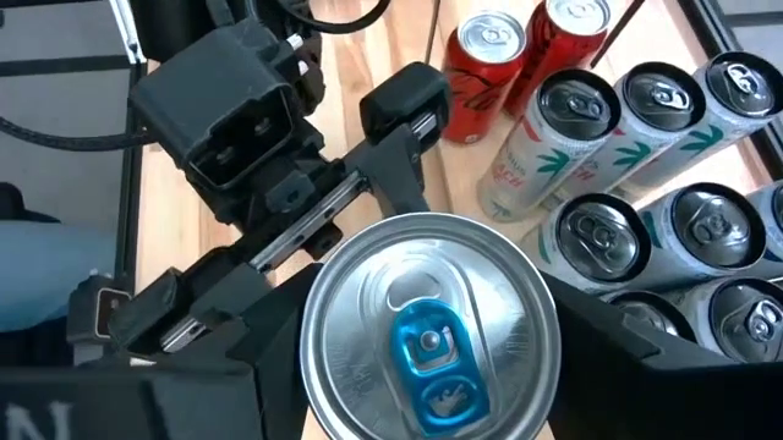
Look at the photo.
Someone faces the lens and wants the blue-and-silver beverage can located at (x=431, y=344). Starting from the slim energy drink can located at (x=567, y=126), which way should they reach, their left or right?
right
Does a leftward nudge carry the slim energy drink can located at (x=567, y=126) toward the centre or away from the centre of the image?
toward the centre
